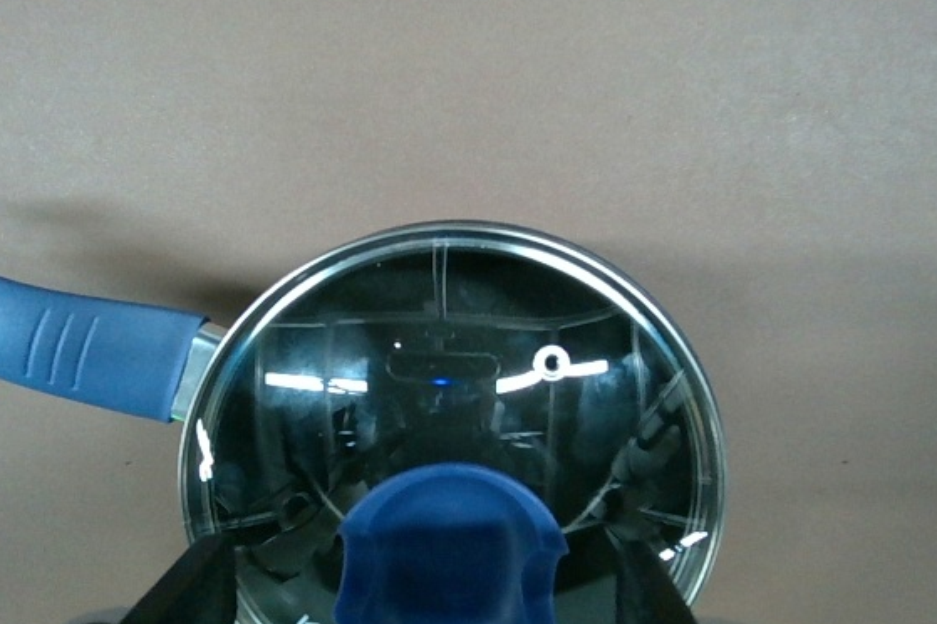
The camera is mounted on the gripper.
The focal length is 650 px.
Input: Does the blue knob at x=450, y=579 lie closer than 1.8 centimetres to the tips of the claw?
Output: Yes.
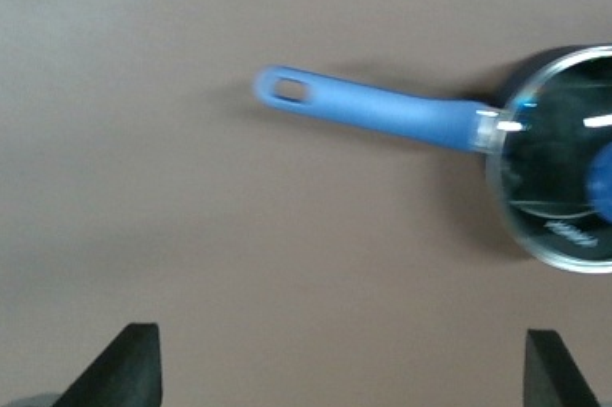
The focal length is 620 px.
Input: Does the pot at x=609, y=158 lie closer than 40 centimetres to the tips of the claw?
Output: Yes.
